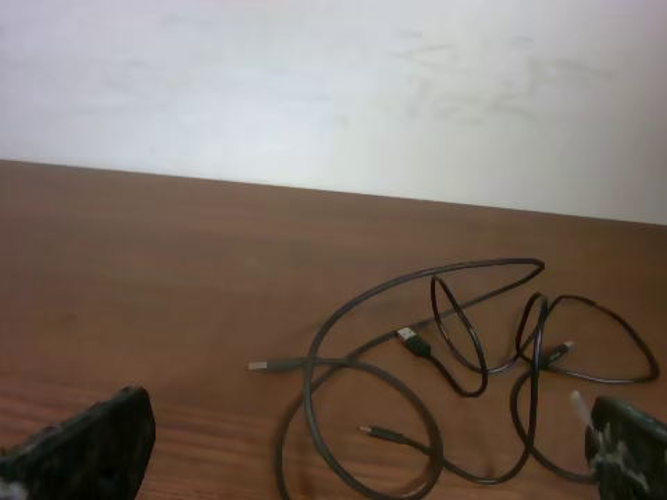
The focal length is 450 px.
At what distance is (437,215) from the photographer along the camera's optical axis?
0.576 meters

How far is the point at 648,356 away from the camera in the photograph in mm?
349

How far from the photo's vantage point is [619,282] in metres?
0.447

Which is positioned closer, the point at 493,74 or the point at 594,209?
the point at 493,74

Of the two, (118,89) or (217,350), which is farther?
(118,89)

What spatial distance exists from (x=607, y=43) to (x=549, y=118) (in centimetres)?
10.0

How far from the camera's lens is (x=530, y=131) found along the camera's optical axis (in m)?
0.548

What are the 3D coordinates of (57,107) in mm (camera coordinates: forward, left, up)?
(641, 371, 193)

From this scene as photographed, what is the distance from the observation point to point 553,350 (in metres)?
0.354

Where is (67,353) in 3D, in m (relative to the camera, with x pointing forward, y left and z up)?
(0.348, 0.194, -0.076)

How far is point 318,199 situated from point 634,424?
1.797 ft

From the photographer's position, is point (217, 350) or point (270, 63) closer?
point (217, 350)

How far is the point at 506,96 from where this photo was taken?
53.3cm

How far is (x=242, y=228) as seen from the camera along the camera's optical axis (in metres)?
0.529

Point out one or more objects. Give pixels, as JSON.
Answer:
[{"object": "cables", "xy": [413, 340]}]

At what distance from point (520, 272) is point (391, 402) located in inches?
9.09

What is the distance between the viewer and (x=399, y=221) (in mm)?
556

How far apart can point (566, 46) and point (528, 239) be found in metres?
0.227
